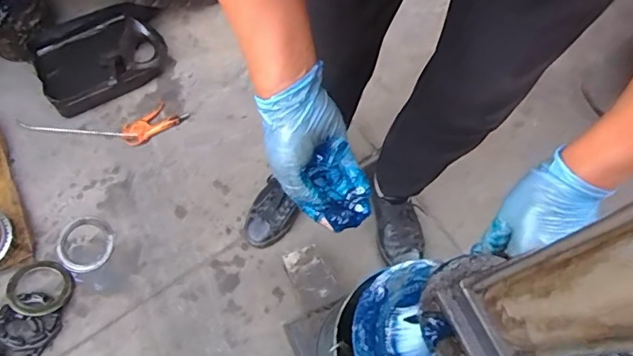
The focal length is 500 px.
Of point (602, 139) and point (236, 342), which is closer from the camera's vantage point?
point (602, 139)

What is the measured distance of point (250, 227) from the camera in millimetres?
1051

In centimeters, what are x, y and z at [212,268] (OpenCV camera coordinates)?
(-22.1, 19.2, 104.2)

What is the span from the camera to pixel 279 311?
1017 millimetres

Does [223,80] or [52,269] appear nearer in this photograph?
[52,269]

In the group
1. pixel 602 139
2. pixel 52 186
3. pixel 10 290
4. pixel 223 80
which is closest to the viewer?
pixel 602 139

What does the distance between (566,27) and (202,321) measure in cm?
79.6

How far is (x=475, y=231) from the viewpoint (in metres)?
1.111

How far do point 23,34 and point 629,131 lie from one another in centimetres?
119.0

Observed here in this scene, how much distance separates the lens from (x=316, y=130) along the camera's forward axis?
46.6 centimetres

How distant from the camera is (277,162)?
46.8 cm

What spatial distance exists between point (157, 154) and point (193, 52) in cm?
28.6

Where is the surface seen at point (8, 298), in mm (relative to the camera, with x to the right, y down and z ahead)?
(-624, 246, 950)

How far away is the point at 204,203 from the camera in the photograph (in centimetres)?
109.5

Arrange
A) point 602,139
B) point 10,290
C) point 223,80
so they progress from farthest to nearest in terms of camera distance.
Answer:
point 223,80, point 10,290, point 602,139

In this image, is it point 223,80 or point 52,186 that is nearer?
point 52,186

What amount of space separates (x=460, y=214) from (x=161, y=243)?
25.57 inches

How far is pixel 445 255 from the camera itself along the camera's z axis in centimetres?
108.9

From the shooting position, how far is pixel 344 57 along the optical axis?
61.5 centimetres

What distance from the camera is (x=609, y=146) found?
43.9 centimetres

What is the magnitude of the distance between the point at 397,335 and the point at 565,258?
33.6 centimetres

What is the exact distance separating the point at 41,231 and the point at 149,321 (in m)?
0.312

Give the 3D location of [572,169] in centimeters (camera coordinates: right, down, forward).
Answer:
(22.3, -0.7, 47.2)
